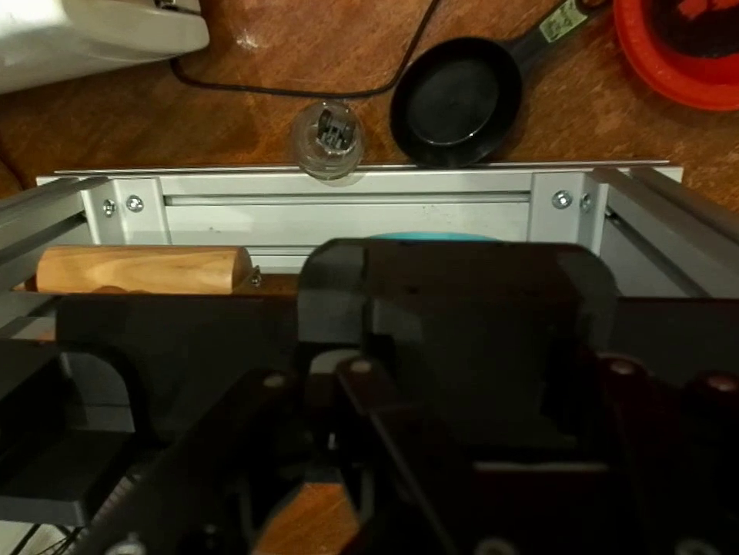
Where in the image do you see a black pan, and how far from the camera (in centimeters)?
[456,102], 41.7 centimeters

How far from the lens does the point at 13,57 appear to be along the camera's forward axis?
0.266 meters

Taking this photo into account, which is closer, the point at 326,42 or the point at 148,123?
the point at 326,42

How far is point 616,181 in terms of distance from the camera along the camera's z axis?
35.7 centimetres

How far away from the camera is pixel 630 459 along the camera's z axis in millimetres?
91

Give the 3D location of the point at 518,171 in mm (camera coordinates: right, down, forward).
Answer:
(103, -73, 395)

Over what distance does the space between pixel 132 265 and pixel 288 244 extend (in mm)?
140

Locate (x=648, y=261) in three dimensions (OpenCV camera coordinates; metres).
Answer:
(0.142, -0.008, 0.292)

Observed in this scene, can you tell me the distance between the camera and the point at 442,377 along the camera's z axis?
0.150 meters

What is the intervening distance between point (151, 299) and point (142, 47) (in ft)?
0.545

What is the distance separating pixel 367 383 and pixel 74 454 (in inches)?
5.34

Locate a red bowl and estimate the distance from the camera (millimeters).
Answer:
(726, 89), 362 millimeters

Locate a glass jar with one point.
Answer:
(326, 140)

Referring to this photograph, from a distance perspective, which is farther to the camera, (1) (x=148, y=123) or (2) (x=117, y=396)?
(1) (x=148, y=123)

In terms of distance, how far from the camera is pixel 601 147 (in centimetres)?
42.5

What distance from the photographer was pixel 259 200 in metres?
0.421

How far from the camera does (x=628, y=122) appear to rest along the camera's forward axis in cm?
41.7

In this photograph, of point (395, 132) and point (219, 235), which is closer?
point (395, 132)

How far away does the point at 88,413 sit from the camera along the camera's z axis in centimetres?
20.6

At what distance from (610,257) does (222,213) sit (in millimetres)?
269

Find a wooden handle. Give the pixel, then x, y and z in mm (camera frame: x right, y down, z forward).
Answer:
[143, 268], at (-123, -5, 305)
